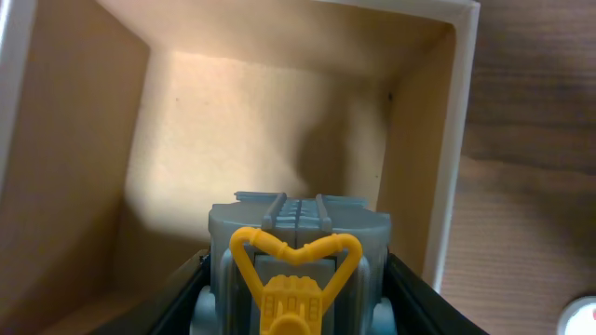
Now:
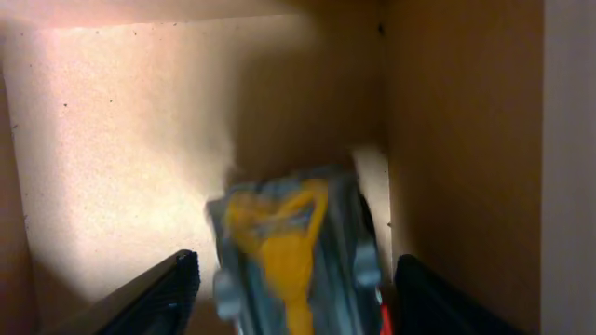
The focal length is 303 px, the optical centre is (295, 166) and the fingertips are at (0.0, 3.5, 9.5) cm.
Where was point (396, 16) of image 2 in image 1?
[402, 91]
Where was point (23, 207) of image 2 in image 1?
[130, 159]
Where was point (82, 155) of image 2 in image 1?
[178, 134]
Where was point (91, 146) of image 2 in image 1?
[185, 129]
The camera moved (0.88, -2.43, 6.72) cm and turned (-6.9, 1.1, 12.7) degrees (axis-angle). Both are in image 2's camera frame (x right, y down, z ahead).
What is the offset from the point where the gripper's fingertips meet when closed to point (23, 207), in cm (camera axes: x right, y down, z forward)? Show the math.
Same point in image 1: (130, 159)
Lens distortion: small
With the camera's turn undone = (130, 159) rotated by (6.9, -1.1, -12.7) degrees = (120, 160)
Disparity in x = 120 - 23 = 97 px
Pixels from centre = 120 - 295 = -175 px
Depth = (focal length × move right - pixels from centre × move ahead) / disparity = (303 × 0.88 - (-175) × 6.72) / 97 = (266.64 - (-1176)) / 97 = 1442.64 / 97 = 14.9 cm
Right of the camera ≈ -13.5 cm
Down from the camera ≈ 2.1 cm
From the fingertips = (right, down, depth) - fingertips = (-13.5, 2.1, 14.9) - (0.0, 3.5, 9.5) = (-13.5, -1.4, 5.4) cm
Between the fingers? no
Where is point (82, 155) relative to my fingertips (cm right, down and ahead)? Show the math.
Same point in image 1: (178, 134)
Lens distortion: small
With the camera's turn undone = (178, 134) rotated by (6.9, -1.1, -12.7) degrees = (161, 124)
Disparity in x = 161 - 82 = 79 px
Pixels from centre = 161 - 295 = -134 px
Depth = (focal length × move right - pixels from centre × move ahead) / disparity = (303 × 0.88 - (-134) × 6.72) / 79 = (266.64 - (-900.48)) / 79 = 1167.12 / 79 = 14.8 cm
Right of the camera = (x - centre x) × depth / focal length = (82 - 295) × 14.8 / 303 = -10.4 cm
Down from the camera = (y - centre y) × depth / focal length = (155 - 166) × 14.8 / 303 = -0.5 cm
From the fingertips = (right, down, depth) - fingertips = (-10.4, -0.5, 14.8) - (0.0, 3.5, 9.5) = (-10.4, -4.0, 5.3) cm
Between the fingers? no
